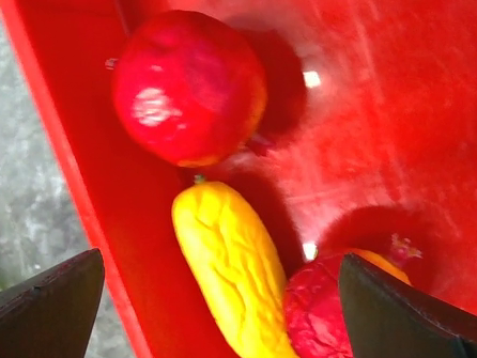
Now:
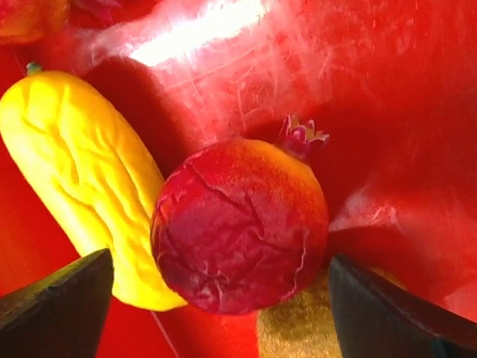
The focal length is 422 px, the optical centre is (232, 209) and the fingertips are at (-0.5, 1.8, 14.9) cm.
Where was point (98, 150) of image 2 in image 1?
[245, 243]
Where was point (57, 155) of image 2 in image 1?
[216, 245]
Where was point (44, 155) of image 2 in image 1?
[208, 244]
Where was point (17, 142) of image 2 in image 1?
[189, 234]
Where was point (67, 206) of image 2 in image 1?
[216, 282]
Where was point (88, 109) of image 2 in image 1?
[240, 214]
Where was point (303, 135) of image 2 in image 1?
[405, 253]
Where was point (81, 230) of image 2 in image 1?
[223, 301]
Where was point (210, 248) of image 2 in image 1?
[339, 330]
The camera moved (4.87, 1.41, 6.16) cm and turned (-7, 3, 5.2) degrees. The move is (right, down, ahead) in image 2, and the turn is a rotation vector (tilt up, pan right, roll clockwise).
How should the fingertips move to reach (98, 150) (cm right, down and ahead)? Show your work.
Same point in image 1: (245, 243)
Lens distortion: small
Without the rotation = (245, 243) rotated by (7, -3, -5.2) degrees = (224, 191)
Shift in x = 224 - 98 = 126 px
Pixels from centre = 224 - 232 = -8 px
Depth = (focal length · move right - pixels from centre · move ahead) / shift = (422 · 4.87 - (-8) · 6.16) / 126 = (2055.14 - (-49.28)) / 126 = 2104.42 / 126 = 16.7 cm
Right of the camera = (x - centre x) · depth / focal length = (98 - 232) · 16.7 / 422 = -5.3 cm
Down from the camera = (y - centre y) · depth / focal length = (150 - 209) · 16.7 / 422 = -2.3 cm
Offset = (right, down, depth) - fingertips = (-5.3, -2.3, 16.7) - (-0.5, 1.8, 14.9) = (-4.8, -4.1, 1.8) cm
Between the fingers? no
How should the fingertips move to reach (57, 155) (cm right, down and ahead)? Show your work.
Same point in image 1: (216, 245)
Lens distortion: small
Without the rotation = (216, 245) rotated by (7, -3, -5.2) degrees = (195, 196)
Shift in x = 195 - 57 = 138 px
Pixels from centre = 195 - 232 = -37 px
Depth = (focal length · move right - pixels from centre · move ahead) / shift = (422 · 4.87 - (-37) · 6.16) / 138 = (2055.14 - (-227.92)) / 138 = 2283.06 / 138 = 16.5 cm
Right of the camera = (x - centre x) · depth / focal length = (57 - 232) · 16.5 / 422 = -6.8 cm
Down from the camera = (y - centre y) · depth / focal length = (155 - 209) · 16.5 / 422 = -2.1 cm
Offset = (right, down, depth) - fingertips = (-6.8, -2.1, 16.5) - (-0.5, 1.8, 14.9) = (-6.3, -3.9, 1.6) cm
Between the fingers? no
